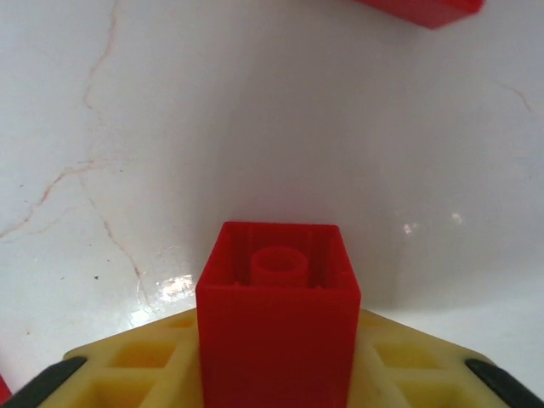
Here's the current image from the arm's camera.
**Question:** Could you check if the small red brick at (x=279, y=307) is closer to the camera than 1 inch?
**Answer:** no

**Question:** Depth reading at the spot at pixel (x=509, y=354)? (in inches) A rough figure will do. Digits only.
**Answer:** 4

**Question:** depth of the spot at pixel (x=21, y=106)
(in inches) A rough figure will do. Digits only.
**Answer:** 3

**Question:** Give me the range from the camera to the spot at pixel (x=232, y=186). (in inches) A rough figure will do. Digits only.
**Answer:** 4

**Question:** What's the camera depth reading for the spot at pixel (x=175, y=70)? (in inches) A rough figure will do. Digits only.
**Answer:** 3

**Question:** Tell me the distance from the viewpoint to the spot at pixel (x=310, y=235). (in inches) A rough figure will do. Digits only.
**Answer:** 3

